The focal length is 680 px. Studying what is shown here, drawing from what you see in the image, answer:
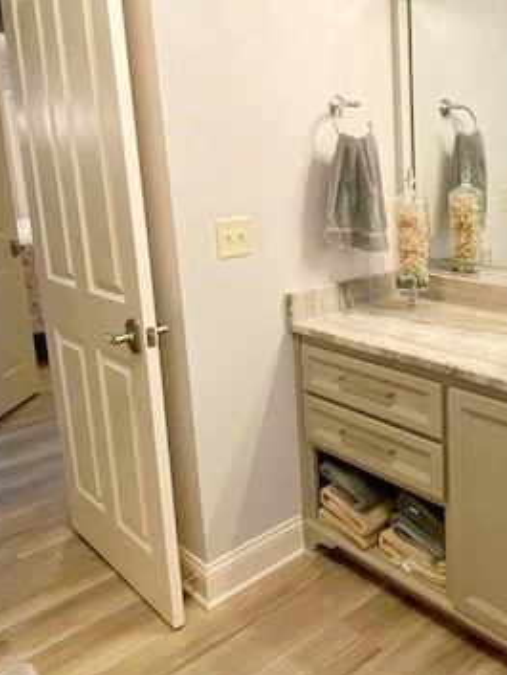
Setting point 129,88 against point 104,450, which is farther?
point 104,450

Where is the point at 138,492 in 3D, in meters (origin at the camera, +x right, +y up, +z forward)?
(-0.32, -0.46, 2.24)

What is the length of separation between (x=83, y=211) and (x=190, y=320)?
469 millimetres

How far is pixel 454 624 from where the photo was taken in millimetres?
2054

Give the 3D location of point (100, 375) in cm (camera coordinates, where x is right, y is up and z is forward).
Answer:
(-46, -11, 232)

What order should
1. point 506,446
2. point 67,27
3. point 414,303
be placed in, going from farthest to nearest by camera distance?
point 414,303 → point 67,27 → point 506,446

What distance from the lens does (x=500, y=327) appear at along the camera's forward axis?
2.05 meters

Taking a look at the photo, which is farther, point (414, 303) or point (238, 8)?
point (414, 303)

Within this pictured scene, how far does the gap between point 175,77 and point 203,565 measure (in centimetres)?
149

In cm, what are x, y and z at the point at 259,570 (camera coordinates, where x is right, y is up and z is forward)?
(5, -77, 241)

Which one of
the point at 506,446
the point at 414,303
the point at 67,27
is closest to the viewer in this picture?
the point at 506,446

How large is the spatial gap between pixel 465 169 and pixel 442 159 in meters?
0.10

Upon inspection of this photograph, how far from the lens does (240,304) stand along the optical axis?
2181 millimetres

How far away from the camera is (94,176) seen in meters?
2.05

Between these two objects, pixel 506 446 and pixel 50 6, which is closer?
pixel 506 446

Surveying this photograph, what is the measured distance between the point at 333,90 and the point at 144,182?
71cm

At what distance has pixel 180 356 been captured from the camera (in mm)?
2136

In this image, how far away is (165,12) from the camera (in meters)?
1.88

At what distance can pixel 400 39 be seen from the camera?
7.59 feet

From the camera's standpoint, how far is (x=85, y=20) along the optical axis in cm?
190

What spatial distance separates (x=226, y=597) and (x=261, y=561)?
0.15m

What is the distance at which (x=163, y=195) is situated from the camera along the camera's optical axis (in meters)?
2.01

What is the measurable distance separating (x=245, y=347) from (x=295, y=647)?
0.89 m
